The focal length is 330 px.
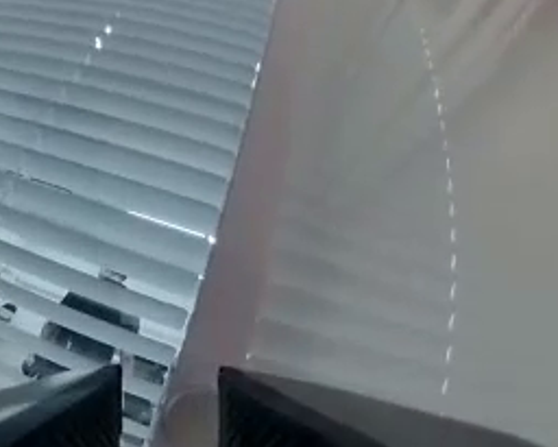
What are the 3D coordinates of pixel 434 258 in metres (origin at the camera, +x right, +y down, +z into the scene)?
(0.127, 0.028, 0.273)

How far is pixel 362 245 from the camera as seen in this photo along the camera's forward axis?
0.834 feet

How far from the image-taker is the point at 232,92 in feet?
0.878

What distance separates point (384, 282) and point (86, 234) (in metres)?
0.213

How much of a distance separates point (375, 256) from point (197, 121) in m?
0.170

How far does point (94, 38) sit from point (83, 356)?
0.271 m

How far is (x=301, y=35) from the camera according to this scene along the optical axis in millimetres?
320

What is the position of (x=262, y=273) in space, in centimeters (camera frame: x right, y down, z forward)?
(-0.9, 2.8, 18.7)

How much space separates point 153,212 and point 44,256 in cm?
7.9

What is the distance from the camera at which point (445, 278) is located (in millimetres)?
270

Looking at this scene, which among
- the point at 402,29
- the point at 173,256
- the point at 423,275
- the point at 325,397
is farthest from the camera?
the point at 402,29

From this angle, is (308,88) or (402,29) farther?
(402,29)

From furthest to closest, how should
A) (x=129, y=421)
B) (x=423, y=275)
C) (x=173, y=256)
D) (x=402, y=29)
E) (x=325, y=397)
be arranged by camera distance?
1. (x=402, y=29)
2. (x=423, y=275)
3. (x=173, y=256)
4. (x=129, y=421)
5. (x=325, y=397)

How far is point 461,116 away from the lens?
359mm

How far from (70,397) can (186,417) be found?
10.0cm

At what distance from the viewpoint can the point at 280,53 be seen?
0.960 ft

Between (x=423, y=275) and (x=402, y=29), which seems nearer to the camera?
(x=423, y=275)

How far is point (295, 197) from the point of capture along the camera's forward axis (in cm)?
24.9

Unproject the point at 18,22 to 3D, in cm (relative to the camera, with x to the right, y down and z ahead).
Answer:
(-23.9, -20.1, 21.8)

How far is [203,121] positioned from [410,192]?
0.602ft

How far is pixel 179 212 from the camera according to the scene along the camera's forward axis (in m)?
0.215

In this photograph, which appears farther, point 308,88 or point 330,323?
point 308,88

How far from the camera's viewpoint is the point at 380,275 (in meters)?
0.250
